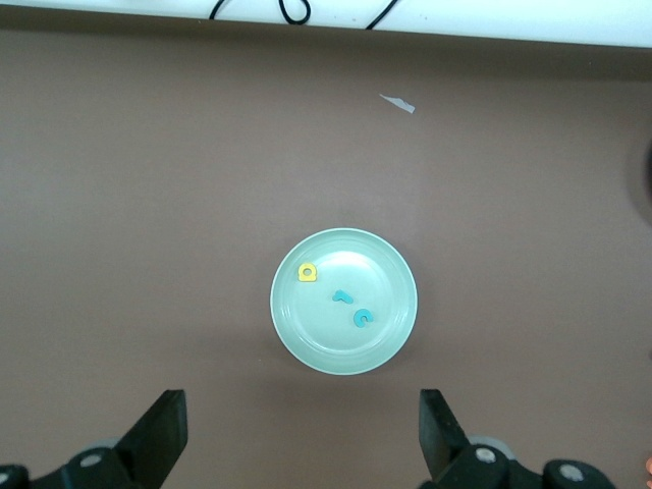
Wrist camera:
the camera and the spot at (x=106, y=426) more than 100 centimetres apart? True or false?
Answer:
false
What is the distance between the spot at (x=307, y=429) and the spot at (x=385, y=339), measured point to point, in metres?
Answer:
Just about 0.168 metres.
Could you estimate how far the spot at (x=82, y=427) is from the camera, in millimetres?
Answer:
It's about 557 millimetres away.
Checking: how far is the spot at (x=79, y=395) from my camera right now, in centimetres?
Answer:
About 55.9 centimetres.
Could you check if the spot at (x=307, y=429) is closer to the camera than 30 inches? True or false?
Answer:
true
